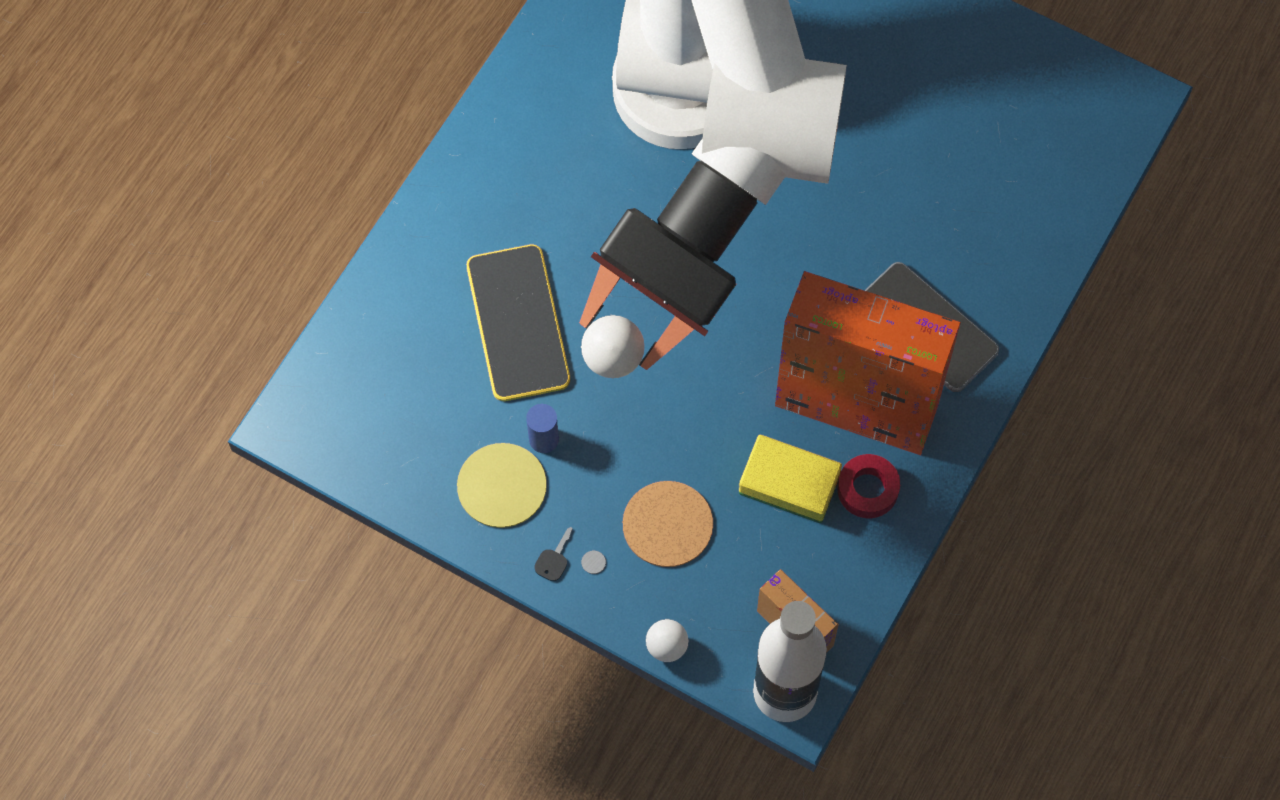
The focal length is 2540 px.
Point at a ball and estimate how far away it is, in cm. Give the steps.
Position in the image: (613, 346)
Opposite edges: (582, 347), (644, 347)
Apparent span = 644 - 582 = 62 px
Actual span ≈ 5.6 cm
Distance from the camera = focal length · actual span / apparent span = 2540 · 5.6 / 62 = 229.4 cm
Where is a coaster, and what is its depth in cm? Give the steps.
Position in the image: (501, 485)
Opposite edges: (457, 485), (545, 485)
Apparent span = 545 - 457 = 88 px
Actual span ≈ 8.6 cm
Distance from the camera = focal length · actual span / apparent span = 2540 · 8.6 / 88 = 248.2 cm
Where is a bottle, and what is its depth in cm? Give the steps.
Position in the image: (790, 664)
Opposite edges: (758, 654), (822, 667)
Apparent span = √((822 - 758)² + (667 - 654)²) = 65 px
Actual span ≈ 5.7 cm
Distance from the camera = focal length · actual span / apparent span = 2540 · 5.7 / 65 = 222.7 cm
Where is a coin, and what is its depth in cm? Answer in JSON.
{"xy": [593, 562], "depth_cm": 244.5}
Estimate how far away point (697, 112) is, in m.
2.59
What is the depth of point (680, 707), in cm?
301.3
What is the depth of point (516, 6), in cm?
337.8
